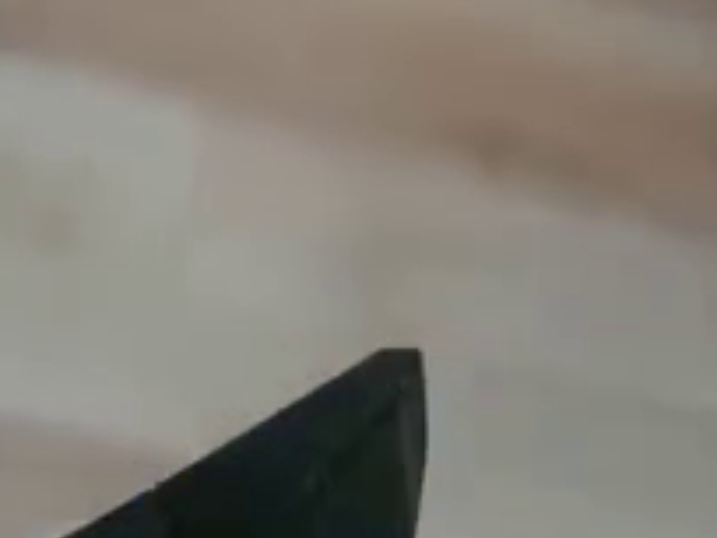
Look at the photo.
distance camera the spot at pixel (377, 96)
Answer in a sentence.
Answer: It's 9.7 in away.
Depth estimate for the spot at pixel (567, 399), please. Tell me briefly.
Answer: Approximately 10.3 in.
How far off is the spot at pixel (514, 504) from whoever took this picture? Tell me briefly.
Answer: 10.8 in, roughly.
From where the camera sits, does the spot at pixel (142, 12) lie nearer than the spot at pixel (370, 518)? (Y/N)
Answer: N
